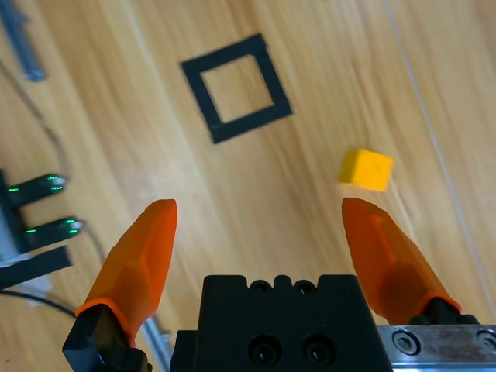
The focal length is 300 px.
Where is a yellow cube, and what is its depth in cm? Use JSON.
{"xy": [366, 170], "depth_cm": 33.2}
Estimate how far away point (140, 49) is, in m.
0.342
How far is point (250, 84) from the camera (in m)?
0.355
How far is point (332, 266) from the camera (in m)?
0.376
